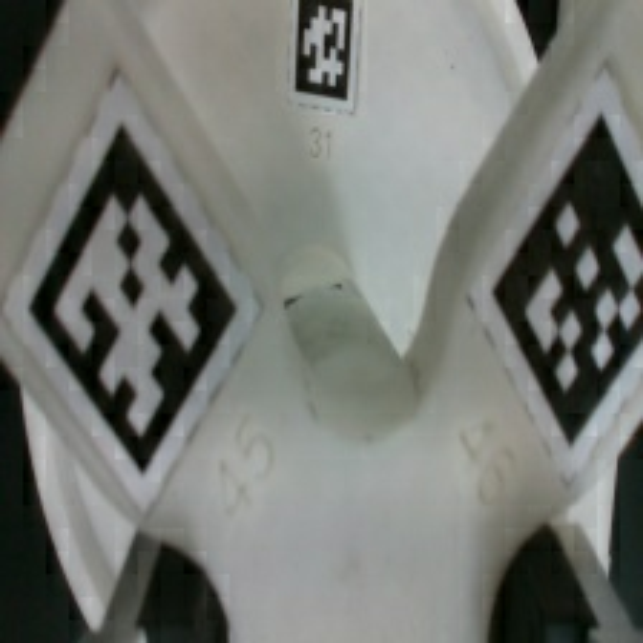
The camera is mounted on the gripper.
Along the optical axis, the point at column 495, row 113 lies beyond the point at column 532, row 371 by 11.2 cm.
Along the optical axis, the point at column 90, row 589 lies beyond the point at column 449, row 357 by 10.8 cm.
In this image, the depth of the point at column 176, row 552 is roughly 7.1 cm.
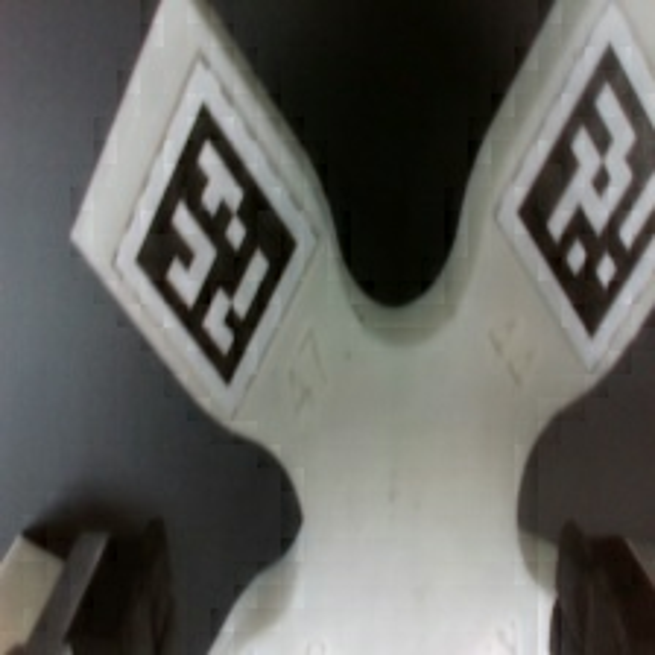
Along the optical axis, the point at column 378, row 217 lies beyond the point at column 273, row 252 by 3.9 cm.
In this image, the depth of the point at column 293, row 472 is roughly 8.6 cm.
